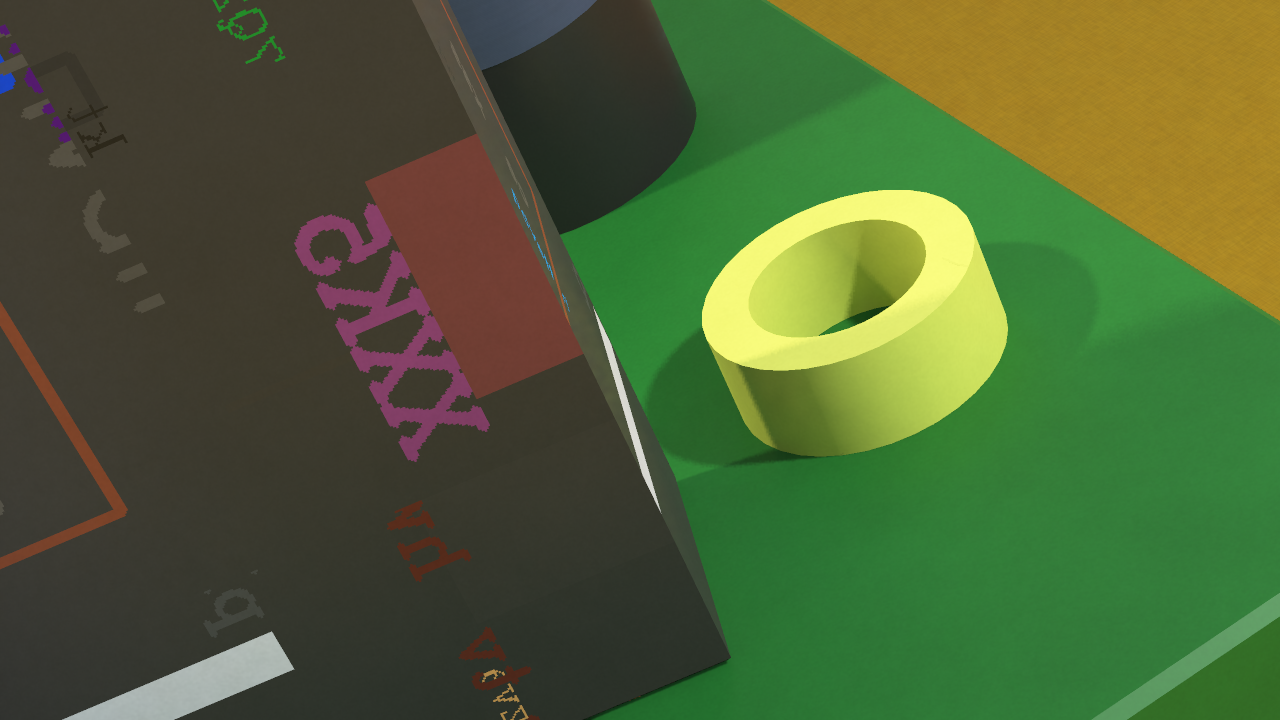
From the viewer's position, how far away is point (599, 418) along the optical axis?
0.448 meters

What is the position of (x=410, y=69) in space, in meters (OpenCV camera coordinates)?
(-0.031, -0.040, 0.413)

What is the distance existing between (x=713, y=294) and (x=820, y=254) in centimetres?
2.1

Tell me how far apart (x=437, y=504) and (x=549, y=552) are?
2.0 cm

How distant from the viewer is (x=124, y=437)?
0.436m

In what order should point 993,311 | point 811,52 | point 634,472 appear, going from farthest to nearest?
point 811,52
point 993,311
point 634,472

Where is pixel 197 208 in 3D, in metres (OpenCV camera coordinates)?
(-0.061, -0.021, 0.419)

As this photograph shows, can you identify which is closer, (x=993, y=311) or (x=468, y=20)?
(x=993, y=311)

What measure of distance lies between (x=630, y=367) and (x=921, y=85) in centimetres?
152.8

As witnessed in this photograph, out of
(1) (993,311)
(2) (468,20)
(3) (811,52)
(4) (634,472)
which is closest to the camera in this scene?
(4) (634,472)

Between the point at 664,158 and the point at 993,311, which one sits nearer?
the point at 993,311

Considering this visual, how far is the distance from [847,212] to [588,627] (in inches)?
4.01

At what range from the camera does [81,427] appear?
43.4cm

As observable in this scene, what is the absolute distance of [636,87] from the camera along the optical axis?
0.594 meters

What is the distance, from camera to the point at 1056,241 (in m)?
0.533

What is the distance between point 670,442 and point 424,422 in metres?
0.094

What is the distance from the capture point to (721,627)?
0.481 m

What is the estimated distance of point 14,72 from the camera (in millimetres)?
404

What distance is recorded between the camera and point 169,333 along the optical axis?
0.428m

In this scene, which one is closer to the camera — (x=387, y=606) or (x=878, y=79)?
(x=387, y=606)

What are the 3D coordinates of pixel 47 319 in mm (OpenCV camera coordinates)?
(-83, -6, 424)

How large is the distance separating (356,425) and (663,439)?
0.100 m

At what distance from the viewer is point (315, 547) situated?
1.481 ft
